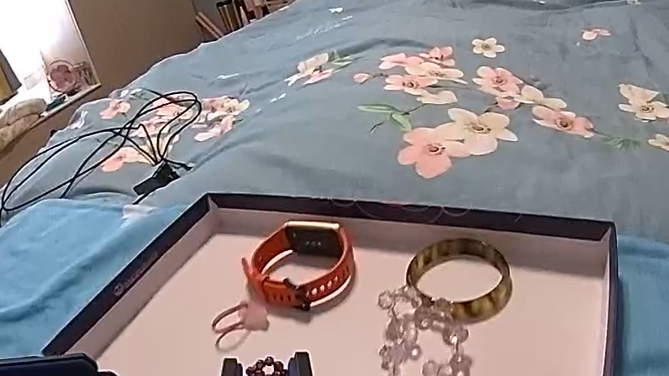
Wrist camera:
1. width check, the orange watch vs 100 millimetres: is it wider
Nope.
